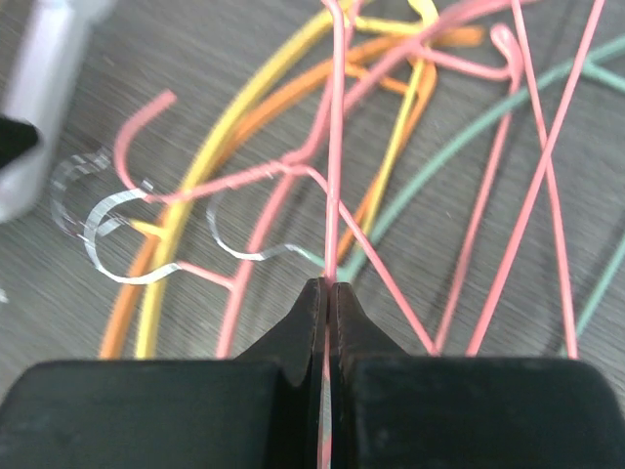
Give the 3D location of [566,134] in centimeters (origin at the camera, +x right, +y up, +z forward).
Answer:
(14.0, 5.5, 22.3)

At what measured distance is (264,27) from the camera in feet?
0.945

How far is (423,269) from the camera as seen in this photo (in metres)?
0.235

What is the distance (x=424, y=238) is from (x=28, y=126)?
0.216 meters

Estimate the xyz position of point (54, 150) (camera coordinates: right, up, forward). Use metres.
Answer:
(-0.190, 0.062, 0.322)

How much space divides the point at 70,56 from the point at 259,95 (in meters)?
0.158

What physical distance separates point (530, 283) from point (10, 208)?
1.110 ft

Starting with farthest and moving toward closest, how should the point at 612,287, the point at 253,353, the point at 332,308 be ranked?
the point at 612,287
the point at 332,308
the point at 253,353

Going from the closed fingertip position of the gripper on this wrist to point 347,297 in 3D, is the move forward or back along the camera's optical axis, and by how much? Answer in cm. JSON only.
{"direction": "back", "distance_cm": 2.8}

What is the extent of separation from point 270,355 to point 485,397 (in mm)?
56

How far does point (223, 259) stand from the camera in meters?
0.270

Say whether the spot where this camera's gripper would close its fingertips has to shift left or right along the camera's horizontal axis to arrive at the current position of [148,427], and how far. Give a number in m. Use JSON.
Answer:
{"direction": "left", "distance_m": 0.018}

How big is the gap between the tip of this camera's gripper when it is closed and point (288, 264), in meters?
0.110

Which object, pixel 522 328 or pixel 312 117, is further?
pixel 312 117

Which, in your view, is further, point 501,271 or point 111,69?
point 111,69

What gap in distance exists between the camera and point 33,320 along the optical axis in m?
0.303

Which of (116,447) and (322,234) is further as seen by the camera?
(322,234)

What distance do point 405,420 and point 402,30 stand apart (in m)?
0.259

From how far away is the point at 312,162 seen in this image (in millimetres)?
257

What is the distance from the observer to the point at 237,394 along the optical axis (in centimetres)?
3.3

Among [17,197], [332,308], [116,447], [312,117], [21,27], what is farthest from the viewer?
[21,27]

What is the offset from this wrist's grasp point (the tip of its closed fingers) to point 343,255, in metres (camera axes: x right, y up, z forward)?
(0.013, 0.008, 0.097)

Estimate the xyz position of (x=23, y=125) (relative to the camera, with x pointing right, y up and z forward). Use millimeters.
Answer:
(-144, 54, 218)

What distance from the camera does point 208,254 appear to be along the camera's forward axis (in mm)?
274

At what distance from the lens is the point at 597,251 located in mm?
211

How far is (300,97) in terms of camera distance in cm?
27.1

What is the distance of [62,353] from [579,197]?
0.336 metres
